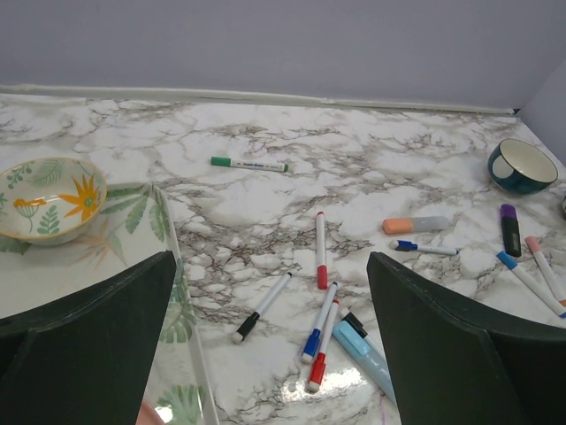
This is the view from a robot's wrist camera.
distance from camera to the surface at <336, 341>: 41 centimetres
camera depth of the surface at <382, 249>: 51 centimetres
the surface at <382, 249> → the surface at <121, 297> length: 45 centimetres
the surface at <142, 208> observed depth: 46 centimetres
